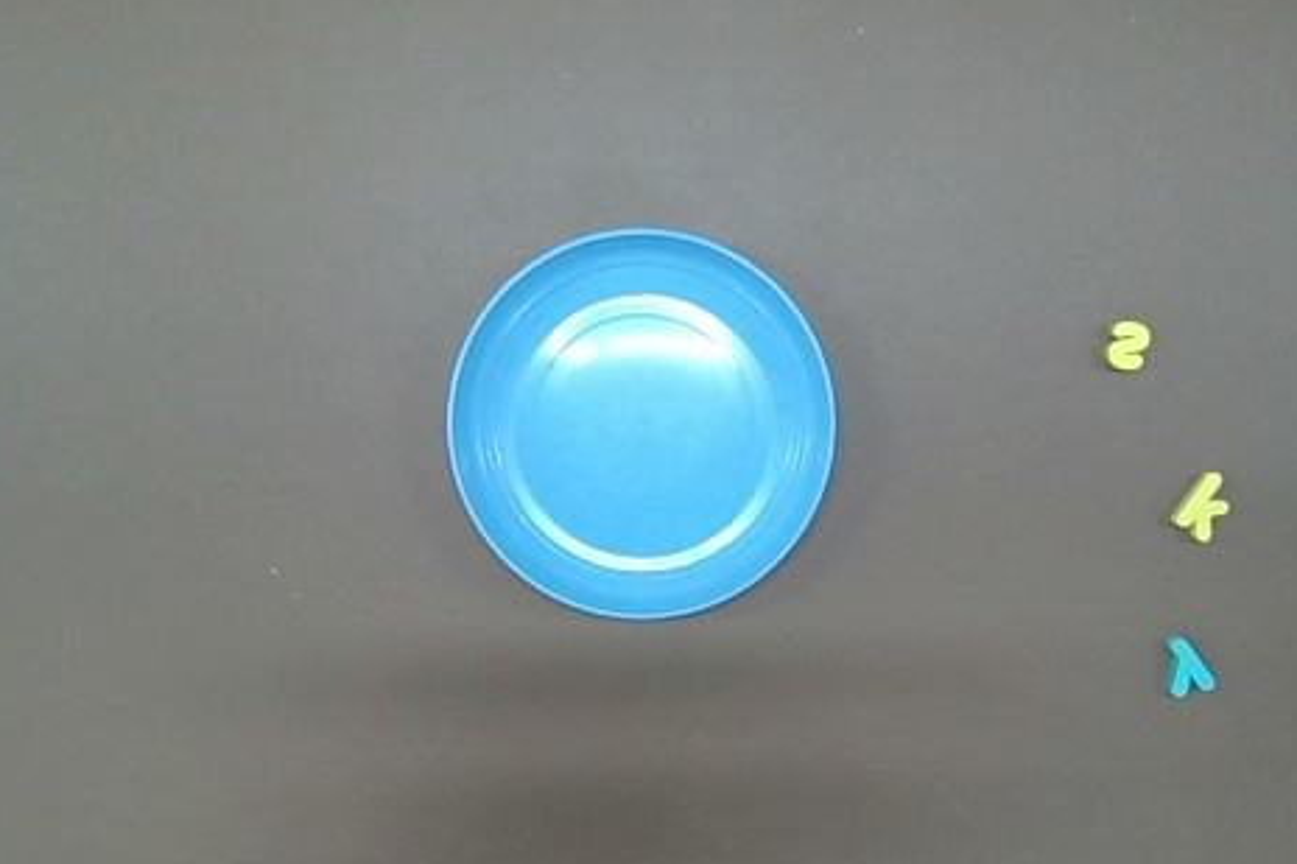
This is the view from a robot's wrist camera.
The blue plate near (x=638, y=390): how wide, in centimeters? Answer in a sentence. Side to side, the width of the blue plate near (x=638, y=390) is about 20 cm.
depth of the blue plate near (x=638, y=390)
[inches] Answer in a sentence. Along the camera's viewing axis, the blue plate near (x=638, y=390) is 22 in out.
